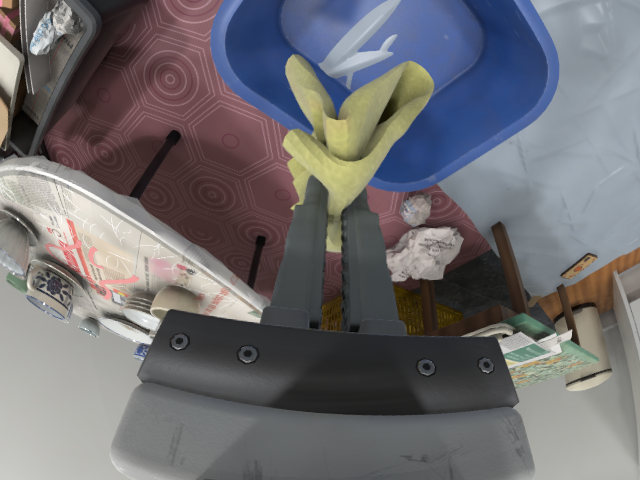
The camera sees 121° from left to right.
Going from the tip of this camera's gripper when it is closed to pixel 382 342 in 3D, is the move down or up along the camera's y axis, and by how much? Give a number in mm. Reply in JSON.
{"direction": "down", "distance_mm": 50}

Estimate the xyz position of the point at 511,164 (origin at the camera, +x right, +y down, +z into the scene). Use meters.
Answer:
(0.394, -0.155, 0.524)

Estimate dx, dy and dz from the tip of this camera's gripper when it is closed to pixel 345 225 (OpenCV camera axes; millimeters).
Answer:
(2, 22, -38)

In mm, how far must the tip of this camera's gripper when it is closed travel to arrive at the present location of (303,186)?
30

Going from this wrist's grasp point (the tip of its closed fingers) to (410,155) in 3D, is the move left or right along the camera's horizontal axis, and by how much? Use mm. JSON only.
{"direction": "right", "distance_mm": 128}

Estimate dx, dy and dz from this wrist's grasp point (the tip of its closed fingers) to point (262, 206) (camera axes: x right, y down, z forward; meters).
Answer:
(-0.145, -0.051, 0.539)

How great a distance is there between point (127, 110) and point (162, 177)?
19.2 cm

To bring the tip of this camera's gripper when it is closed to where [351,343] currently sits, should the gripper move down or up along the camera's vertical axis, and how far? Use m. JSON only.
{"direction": "down", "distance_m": 0.050}

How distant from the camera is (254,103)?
13.07 inches

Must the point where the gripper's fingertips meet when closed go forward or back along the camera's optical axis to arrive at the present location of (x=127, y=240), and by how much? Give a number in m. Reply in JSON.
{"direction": "forward", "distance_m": 0.158}

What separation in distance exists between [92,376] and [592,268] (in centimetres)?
207.2

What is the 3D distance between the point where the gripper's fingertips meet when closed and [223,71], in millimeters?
242

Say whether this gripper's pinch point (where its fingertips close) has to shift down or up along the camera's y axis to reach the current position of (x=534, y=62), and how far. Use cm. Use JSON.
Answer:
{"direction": "up", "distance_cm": 18.8}

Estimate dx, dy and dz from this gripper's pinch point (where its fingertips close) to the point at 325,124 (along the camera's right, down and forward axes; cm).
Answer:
(-0.7, -1.3, -6.4)

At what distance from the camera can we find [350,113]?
0.100 metres

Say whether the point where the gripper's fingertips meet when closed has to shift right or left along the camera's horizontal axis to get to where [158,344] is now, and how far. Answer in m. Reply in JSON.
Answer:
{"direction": "left", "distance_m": 0.043}

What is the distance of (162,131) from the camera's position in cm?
53.8

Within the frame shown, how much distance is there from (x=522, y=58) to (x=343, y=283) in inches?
15.51

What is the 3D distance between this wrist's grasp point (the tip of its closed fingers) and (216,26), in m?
0.246

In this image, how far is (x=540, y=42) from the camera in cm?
21.8
